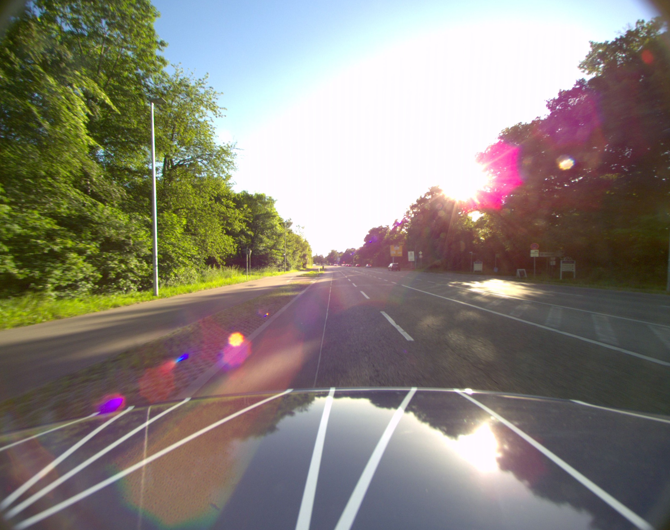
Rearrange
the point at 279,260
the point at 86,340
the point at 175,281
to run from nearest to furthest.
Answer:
the point at 86,340, the point at 175,281, the point at 279,260

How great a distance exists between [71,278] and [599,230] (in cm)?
3469

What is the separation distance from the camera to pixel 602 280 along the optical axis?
59.4ft

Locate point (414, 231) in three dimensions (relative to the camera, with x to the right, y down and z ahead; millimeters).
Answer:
(17767, -7554, 54276)

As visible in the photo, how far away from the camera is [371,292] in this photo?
44.9 ft

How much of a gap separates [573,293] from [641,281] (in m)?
8.82

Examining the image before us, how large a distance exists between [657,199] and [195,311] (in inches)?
1058

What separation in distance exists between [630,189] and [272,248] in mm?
38778

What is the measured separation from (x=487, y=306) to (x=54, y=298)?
580 inches

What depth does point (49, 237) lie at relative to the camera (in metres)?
8.59

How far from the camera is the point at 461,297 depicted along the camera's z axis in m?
11.6

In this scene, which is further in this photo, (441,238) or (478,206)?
(441,238)

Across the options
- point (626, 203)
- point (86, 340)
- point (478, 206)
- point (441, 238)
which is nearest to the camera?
point (86, 340)

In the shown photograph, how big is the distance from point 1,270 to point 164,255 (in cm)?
572

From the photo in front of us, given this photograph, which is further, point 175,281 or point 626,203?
point 626,203

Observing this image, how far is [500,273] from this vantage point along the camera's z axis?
33538mm

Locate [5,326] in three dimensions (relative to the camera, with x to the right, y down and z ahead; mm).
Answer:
(-7959, 1478, 5761)

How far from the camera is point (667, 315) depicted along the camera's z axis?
24.2 feet

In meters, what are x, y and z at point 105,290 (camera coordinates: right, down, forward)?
(-9.38, 1.05, 9.80)

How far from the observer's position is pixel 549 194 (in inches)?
859

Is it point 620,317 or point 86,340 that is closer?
point 86,340

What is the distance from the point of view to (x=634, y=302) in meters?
9.66

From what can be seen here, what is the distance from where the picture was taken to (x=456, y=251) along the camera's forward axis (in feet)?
129
